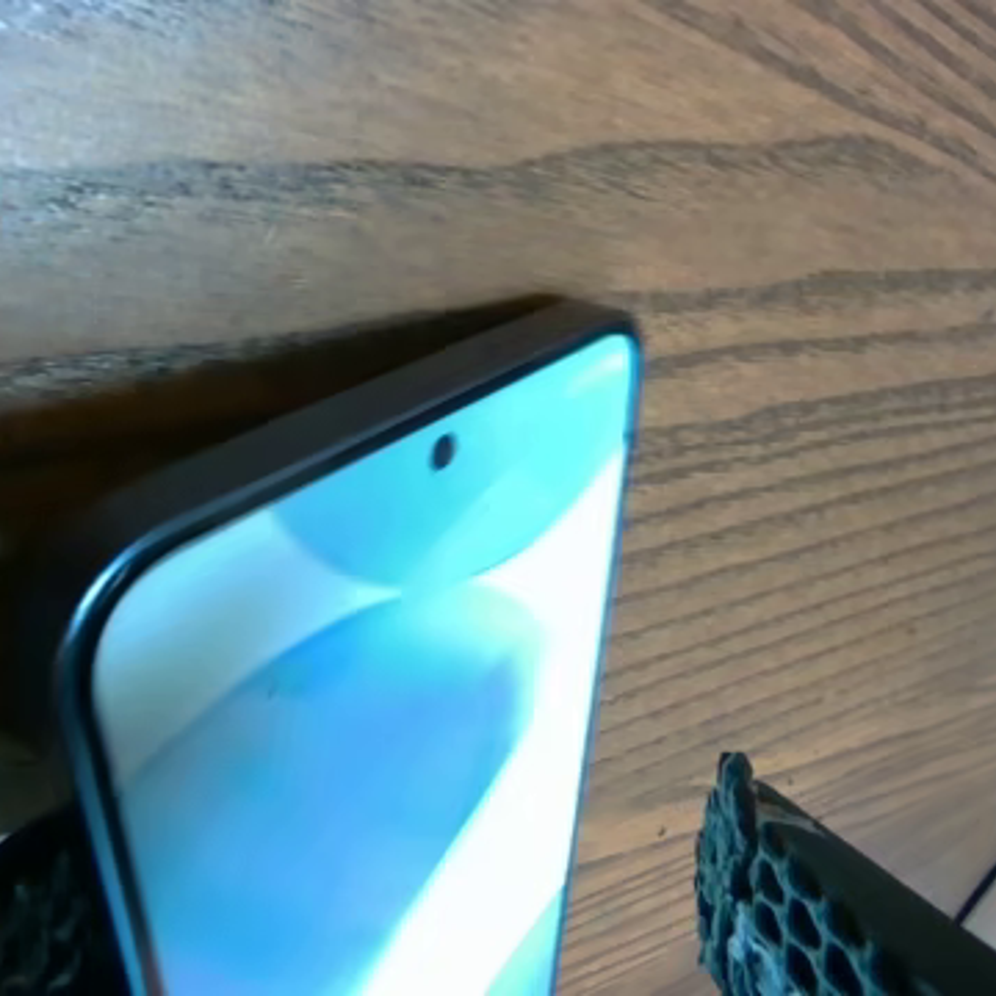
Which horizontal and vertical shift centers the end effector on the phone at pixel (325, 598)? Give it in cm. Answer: Move the gripper 1.0 cm left and 2.8 cm up.
